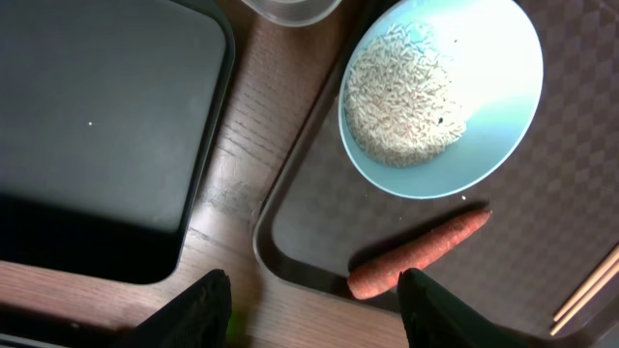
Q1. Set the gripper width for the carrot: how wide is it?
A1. about 0.9 inches

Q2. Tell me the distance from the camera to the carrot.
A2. about 10.0 inches

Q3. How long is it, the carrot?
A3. about 4.9 inches

